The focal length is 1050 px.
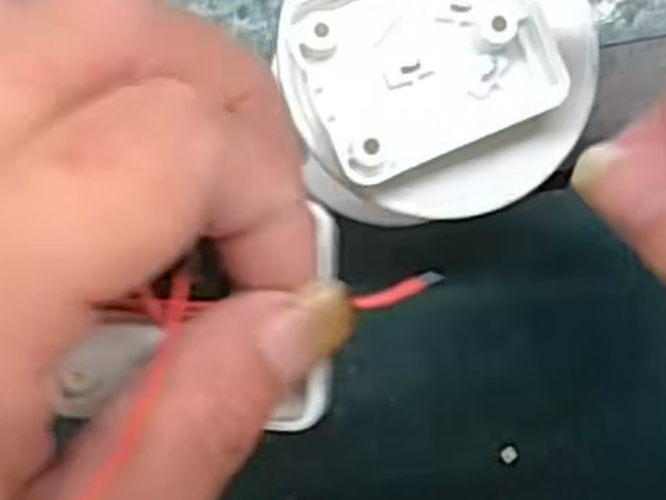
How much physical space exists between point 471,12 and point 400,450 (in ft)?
0.41

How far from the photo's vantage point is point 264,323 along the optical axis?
157 millimetres

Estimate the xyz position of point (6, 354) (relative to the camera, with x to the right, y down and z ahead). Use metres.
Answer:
(-0.038, 0.012, 0.124)

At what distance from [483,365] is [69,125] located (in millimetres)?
171

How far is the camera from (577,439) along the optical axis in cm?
28.1

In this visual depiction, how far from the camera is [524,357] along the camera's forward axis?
28.0 cm

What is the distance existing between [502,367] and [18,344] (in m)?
0.18

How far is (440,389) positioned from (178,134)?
0.16 meters

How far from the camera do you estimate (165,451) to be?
144 millimetres

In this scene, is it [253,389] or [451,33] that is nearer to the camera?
[253,389]

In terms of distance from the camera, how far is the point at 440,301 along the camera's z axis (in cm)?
27.9

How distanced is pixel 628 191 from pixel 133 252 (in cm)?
7.9

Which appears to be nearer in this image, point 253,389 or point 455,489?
point 253,389

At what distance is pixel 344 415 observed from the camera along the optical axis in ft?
0.91

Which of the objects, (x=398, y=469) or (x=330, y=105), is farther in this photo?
(x=398, y=469)

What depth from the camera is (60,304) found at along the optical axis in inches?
5.05

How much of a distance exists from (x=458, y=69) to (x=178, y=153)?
0.09 meters

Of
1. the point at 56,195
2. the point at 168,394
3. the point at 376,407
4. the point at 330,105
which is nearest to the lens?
the point at 56,195

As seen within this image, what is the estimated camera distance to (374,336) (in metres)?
0.28

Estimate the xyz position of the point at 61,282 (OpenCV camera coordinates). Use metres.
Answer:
(-0.033, 0.004, 0.128)

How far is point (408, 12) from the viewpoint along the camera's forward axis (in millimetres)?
210

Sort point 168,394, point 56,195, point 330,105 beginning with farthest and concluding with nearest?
point 330,105
point 168,394
point 56,195

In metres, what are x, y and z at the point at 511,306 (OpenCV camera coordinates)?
(0.048, 0.015, 0.279)
